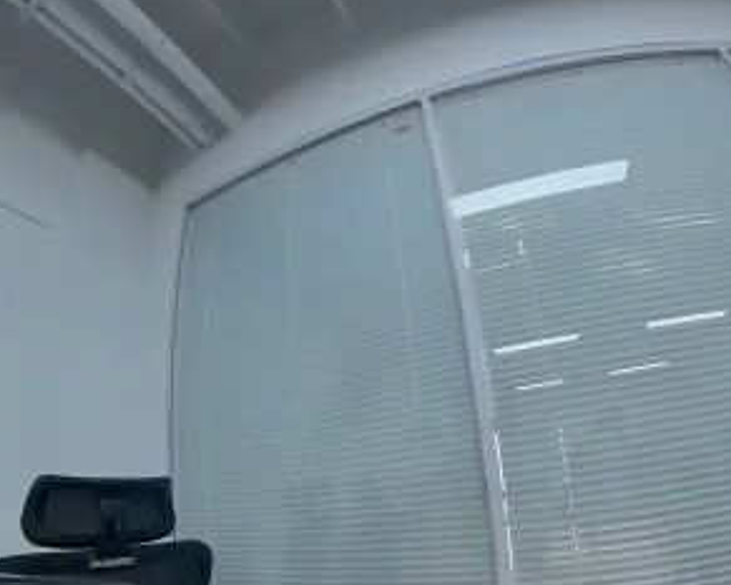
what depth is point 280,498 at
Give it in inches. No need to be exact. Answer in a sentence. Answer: Seen from the camera, point 280,498 lies at a depth of 36 inches.
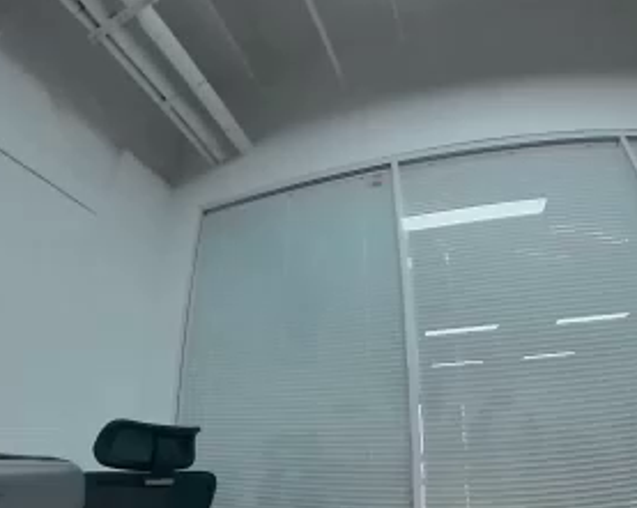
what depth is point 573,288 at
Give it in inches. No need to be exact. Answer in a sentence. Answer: Seen from the camera, point 573,288 lies at a depth of 42 inches.
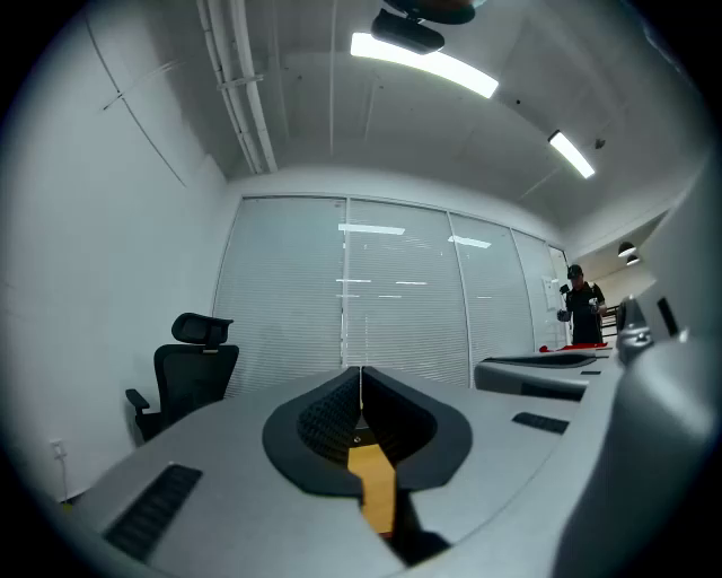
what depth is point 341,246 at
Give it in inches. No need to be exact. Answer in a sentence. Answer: Seen from the camera, point 341,246 lies at a depth of 53 inches.
